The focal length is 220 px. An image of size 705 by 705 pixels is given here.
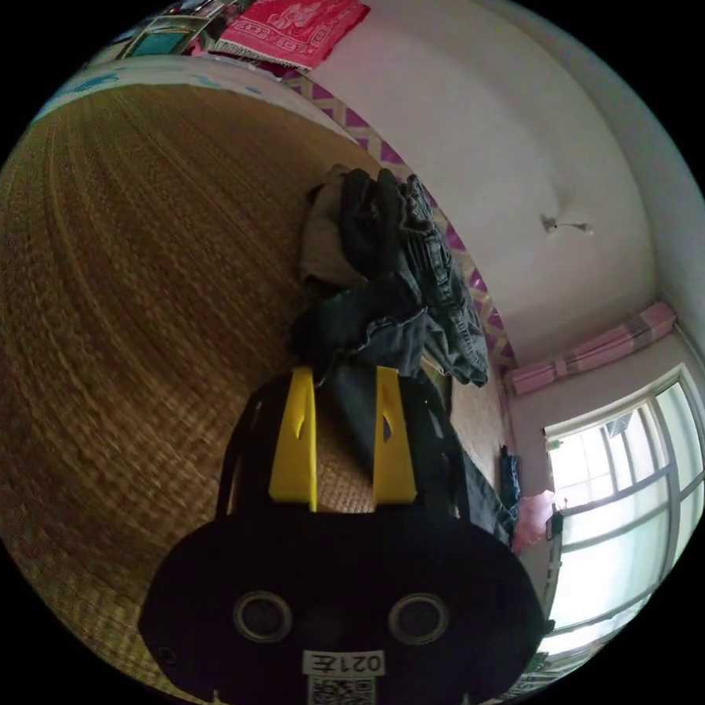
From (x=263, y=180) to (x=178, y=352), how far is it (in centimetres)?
26.6

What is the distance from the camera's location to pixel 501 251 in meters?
1.25

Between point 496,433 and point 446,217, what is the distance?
1333mm

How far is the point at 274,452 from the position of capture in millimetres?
70

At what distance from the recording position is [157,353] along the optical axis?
0.332 ft

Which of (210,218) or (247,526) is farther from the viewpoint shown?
(210,218)

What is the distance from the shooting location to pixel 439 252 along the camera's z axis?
0.21 m

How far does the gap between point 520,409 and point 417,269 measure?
1.86 m

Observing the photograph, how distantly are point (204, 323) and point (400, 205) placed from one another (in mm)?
258

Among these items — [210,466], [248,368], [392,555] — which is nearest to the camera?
[392,555]

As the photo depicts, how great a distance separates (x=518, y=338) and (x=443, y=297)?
185.2 cm

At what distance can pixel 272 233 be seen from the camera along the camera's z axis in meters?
0.21

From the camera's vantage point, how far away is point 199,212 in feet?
0.49

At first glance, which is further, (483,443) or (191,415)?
(483,443)

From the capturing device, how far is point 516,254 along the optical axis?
3.983 feet

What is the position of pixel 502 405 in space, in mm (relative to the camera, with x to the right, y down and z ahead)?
(943, 318, 1172)

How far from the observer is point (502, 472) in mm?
669

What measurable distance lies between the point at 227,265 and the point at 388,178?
0.28 meters

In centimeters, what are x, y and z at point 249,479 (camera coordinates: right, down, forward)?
(-3.4, 4.2, 6.1)

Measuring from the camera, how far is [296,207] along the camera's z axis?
10.36 inches

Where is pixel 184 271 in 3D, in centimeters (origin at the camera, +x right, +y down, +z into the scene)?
(-12.3, -6.2, 12.9)

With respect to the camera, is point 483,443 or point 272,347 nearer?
point 272,347

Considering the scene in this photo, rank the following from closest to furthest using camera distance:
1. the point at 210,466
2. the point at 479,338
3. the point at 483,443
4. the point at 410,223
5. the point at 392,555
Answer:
1. the point at 392,555
2. the point at 210,466
3. the point at 410,223
4. the point at 479,338
5. the point at 483,443
